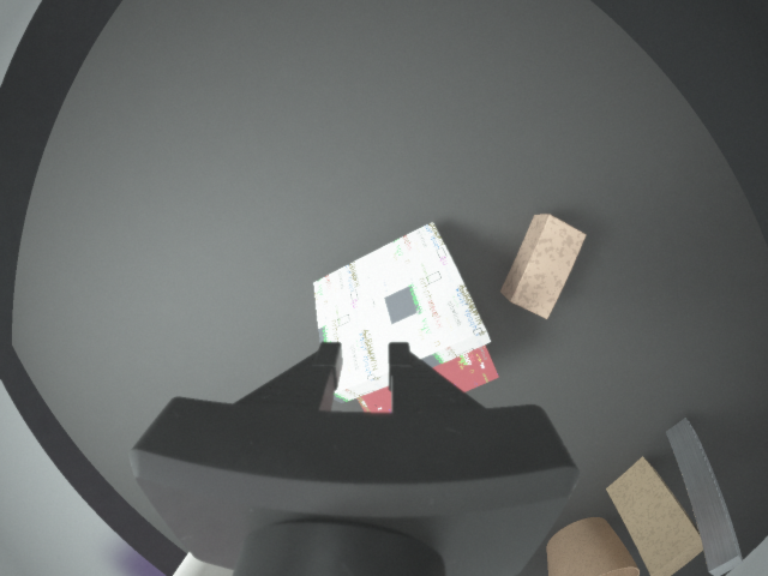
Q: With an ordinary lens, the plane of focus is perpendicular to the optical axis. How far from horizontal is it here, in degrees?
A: 14°.
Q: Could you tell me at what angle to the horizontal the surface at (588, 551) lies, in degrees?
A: 84°.
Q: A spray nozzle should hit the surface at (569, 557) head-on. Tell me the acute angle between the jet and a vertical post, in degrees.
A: 83°.
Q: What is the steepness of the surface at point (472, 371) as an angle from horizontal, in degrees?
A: 0°.
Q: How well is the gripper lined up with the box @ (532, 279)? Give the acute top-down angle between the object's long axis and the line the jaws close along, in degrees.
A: 67°.
